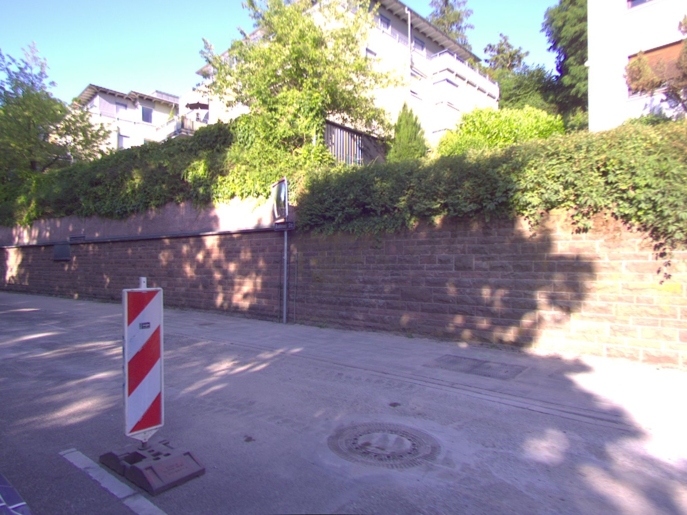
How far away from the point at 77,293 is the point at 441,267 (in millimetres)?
15898

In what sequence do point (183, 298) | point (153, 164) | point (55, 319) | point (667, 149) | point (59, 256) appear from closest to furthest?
1. point (667, 149)
2. point (55, 319)
3. point (183, 298)
4. point (153, 164)
5. point (59, 256)

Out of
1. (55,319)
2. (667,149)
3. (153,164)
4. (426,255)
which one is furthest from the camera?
(153,164)

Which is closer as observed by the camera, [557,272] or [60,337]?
[557,272]

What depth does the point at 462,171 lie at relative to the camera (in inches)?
309

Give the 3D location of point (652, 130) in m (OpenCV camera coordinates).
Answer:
(4.59, -1.85, 6.63)

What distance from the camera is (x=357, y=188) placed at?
9108 millimetres

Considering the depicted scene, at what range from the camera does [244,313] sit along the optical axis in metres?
11.4

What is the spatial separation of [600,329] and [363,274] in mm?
4334

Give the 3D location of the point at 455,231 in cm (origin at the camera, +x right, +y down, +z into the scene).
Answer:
(204, -45, 798)

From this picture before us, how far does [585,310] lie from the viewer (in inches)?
260

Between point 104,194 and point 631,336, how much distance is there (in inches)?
719

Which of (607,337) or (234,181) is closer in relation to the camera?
(607,337)

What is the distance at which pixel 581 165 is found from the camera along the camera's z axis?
274 inches

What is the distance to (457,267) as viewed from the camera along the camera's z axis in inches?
311

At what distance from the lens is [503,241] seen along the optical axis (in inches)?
294

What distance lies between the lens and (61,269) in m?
18.2

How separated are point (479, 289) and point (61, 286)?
18.0 m

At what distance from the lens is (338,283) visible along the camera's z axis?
31.3ft

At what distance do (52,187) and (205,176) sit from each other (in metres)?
12.0

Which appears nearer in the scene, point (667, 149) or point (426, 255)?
point (667, 149)

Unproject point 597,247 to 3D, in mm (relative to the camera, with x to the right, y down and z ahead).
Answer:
(3780, -146, 6605)

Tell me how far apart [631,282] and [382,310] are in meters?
4.21
